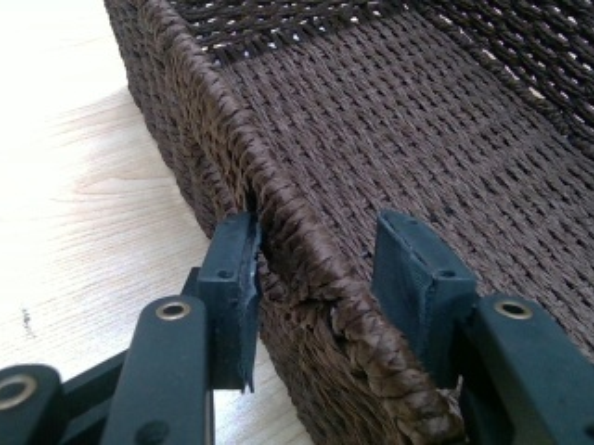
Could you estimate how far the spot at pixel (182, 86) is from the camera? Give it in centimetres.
14.0 centimetres
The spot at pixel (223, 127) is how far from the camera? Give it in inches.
4.1 inches
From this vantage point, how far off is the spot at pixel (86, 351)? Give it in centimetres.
17.4 centimetres
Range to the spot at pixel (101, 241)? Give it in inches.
8.1 inches
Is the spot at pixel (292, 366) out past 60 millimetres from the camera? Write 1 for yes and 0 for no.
1
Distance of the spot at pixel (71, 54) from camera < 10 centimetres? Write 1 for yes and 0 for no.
0
